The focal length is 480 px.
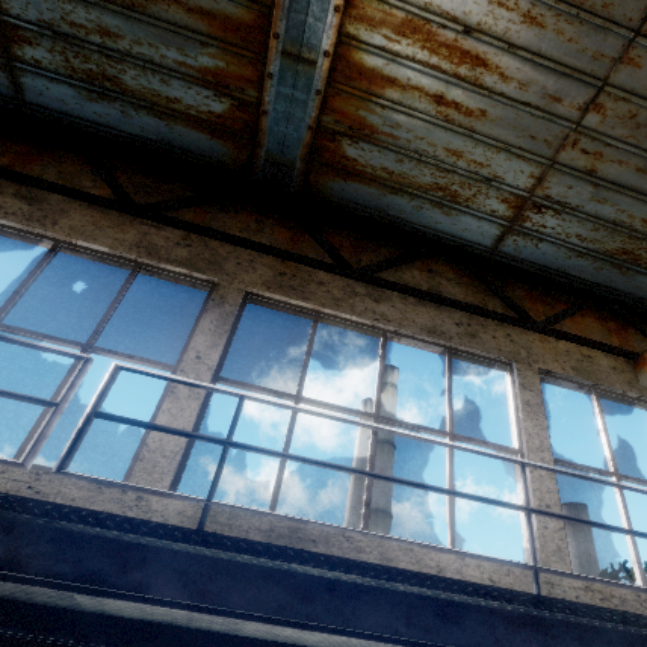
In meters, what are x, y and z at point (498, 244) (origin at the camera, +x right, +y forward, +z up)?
(2.83, 7.46, 1.29)

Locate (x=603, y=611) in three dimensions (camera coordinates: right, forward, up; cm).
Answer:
(133, 219, -135)

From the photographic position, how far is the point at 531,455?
5.59 m

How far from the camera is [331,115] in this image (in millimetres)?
6454

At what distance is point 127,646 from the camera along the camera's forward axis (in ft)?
11.7

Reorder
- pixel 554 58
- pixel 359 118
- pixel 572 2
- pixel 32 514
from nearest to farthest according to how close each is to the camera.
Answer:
pixel 32 514 < pixel 572 2 < pixel 554 58 < pixel 359 118

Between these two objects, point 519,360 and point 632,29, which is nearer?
point 632,29

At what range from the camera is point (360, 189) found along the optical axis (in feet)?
23.7

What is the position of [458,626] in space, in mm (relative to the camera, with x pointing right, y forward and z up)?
(611, 2139, -1338)

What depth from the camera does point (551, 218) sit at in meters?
6.92

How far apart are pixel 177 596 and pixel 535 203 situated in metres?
6.68

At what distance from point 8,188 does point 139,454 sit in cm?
392

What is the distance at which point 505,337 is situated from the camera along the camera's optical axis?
6.69 metres

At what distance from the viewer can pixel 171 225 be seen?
21.5ft

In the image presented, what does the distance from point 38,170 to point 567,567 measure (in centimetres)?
789

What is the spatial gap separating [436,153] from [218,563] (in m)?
5.92

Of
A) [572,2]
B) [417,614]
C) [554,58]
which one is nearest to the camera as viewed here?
[417,614]

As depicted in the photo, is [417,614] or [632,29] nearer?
[417,614]

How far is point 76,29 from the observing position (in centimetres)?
622

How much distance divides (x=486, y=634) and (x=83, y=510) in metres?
1.79

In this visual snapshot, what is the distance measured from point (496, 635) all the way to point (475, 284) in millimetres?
5712

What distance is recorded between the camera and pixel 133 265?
618 cm

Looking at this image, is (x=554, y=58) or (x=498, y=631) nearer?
(x=498, y=631)
